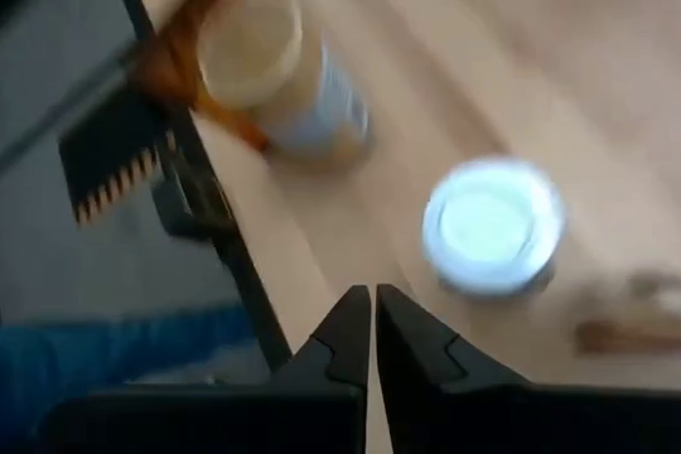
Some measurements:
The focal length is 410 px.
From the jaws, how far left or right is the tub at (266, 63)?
left by 0.041m
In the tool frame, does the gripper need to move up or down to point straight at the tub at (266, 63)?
up
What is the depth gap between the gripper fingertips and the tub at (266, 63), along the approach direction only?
~0.109m
